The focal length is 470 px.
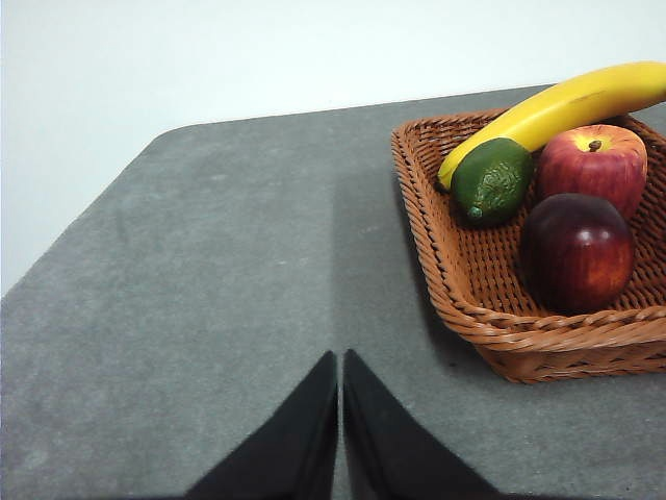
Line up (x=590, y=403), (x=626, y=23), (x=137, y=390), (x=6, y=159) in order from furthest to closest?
(x=6, y=159)
(x=626, y=23)
(x=137, y=390)
(x=590, y=403)

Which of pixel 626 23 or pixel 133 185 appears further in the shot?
pixel 626 23

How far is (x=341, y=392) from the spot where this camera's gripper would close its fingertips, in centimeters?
13.5

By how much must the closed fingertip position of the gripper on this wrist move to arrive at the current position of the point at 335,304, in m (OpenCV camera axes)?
(-0.005, 0.008, 0.204)

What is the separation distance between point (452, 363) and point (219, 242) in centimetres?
23.6

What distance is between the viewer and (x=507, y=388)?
254mm

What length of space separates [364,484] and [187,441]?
188mm

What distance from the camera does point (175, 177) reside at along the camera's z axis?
0.554 m

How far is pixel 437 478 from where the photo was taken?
0.070 metres

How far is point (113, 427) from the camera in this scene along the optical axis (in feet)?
0.856

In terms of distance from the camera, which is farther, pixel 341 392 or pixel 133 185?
pixel 133 185

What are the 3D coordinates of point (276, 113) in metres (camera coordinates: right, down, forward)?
(-0.097, -0.206, 0.707)

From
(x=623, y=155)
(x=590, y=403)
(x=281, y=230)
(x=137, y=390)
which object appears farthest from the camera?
(x=281, y=230)

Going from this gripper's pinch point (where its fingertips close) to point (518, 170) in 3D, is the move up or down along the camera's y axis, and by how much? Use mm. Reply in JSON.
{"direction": "up", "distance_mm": 88}

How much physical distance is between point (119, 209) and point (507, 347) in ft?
1.396

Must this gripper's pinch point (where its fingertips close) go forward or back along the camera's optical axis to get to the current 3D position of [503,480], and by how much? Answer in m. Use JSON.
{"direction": "forward", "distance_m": 0.090}

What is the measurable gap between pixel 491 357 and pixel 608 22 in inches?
24.42

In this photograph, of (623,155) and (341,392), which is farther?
(623,155)

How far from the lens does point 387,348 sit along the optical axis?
28.7cm

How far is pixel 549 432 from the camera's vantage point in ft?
0.753

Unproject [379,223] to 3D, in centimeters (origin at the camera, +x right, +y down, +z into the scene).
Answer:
(3.4, -2.4, 41.2)

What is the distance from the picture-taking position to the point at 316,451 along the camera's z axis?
0.085 metres

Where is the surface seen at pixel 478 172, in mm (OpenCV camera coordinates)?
(99, -57, 343)

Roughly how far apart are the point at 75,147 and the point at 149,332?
53.3 cm

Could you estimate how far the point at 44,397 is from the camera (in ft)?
0.937

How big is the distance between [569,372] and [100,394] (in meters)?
0.264

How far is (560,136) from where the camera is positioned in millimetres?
334
